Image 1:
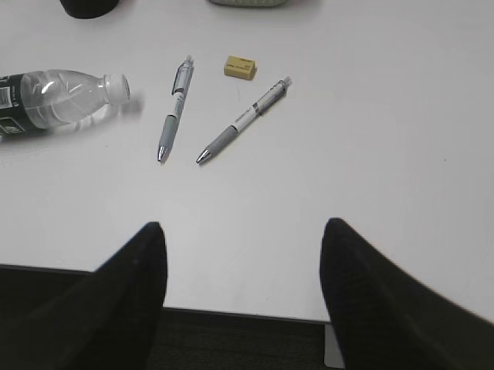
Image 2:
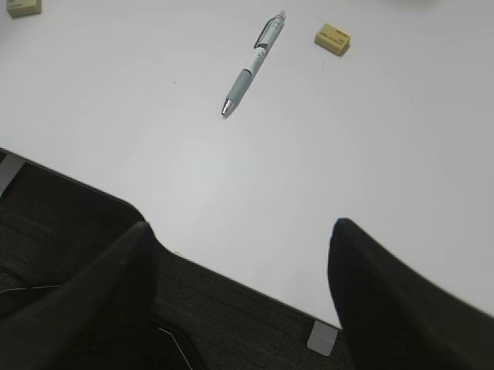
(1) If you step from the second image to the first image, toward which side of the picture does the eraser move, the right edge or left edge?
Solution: left edge
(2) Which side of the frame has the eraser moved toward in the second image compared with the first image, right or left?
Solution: right
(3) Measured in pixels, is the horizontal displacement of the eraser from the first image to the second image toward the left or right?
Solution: right
